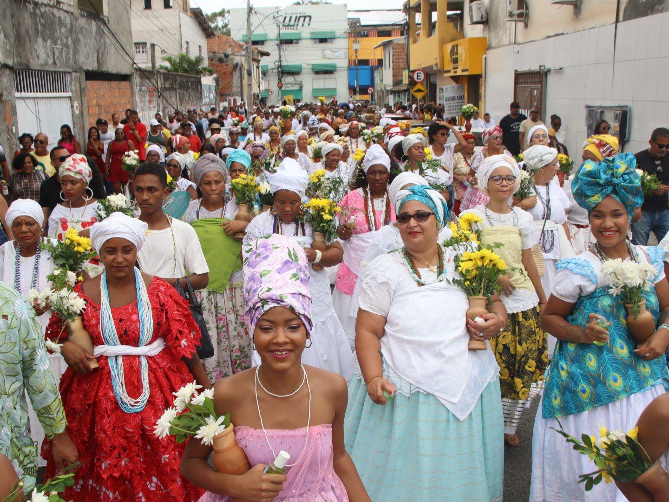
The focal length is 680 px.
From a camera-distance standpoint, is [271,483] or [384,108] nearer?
[271,483]

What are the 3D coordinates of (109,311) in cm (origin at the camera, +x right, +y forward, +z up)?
(-136, 405, -36)

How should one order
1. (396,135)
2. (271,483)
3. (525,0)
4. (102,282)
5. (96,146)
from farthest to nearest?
(525,0) → (96,146) → (396,135) → (102,282) → (271,483)

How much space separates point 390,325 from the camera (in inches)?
162

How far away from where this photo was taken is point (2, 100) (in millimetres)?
14773

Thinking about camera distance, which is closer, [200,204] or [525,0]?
[200,204]

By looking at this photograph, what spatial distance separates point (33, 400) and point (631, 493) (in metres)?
2.91

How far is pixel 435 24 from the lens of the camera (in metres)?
41.9

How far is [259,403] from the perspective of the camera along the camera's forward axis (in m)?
3.04

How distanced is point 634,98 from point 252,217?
12437 mm

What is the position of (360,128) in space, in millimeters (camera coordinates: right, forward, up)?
(656, 17129, 3072)

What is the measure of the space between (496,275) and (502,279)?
1.03 meters

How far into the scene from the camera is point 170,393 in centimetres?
413

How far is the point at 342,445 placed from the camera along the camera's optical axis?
314cm

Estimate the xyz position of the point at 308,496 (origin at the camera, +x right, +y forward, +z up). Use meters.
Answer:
(-0.12, 2.96, -1.07)

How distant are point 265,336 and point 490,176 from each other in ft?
12.1

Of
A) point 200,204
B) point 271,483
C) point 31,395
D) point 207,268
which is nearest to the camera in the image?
point 271,483

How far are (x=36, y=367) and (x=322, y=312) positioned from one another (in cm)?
294

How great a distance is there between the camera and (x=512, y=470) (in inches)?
201

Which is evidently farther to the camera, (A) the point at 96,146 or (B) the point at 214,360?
(A) the point at 96,146

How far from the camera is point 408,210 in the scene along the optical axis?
426 cm

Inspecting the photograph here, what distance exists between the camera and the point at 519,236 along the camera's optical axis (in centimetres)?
571

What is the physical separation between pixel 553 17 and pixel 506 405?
61.6ft
